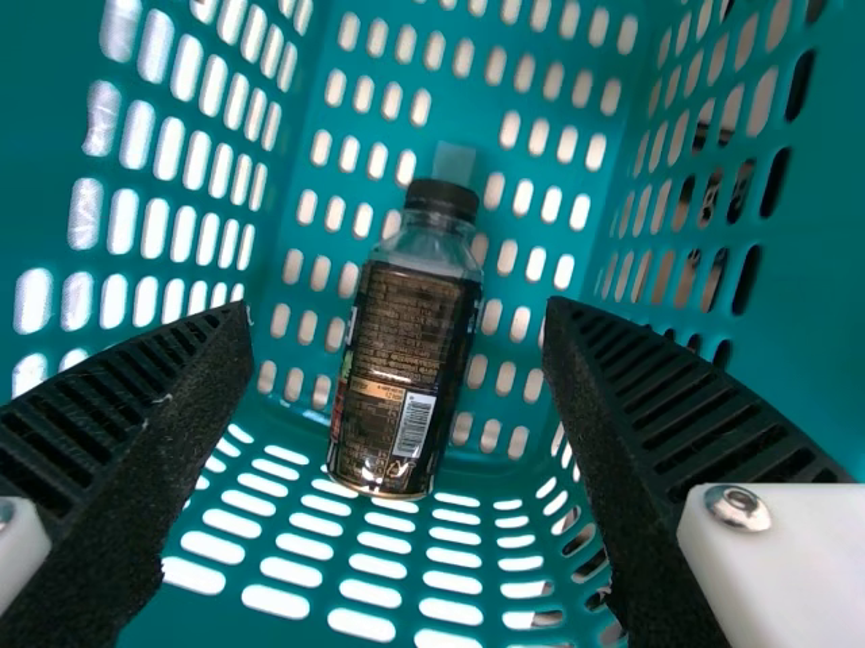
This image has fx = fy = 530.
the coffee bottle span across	6.0 centimetres
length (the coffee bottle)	15.9 centimetres
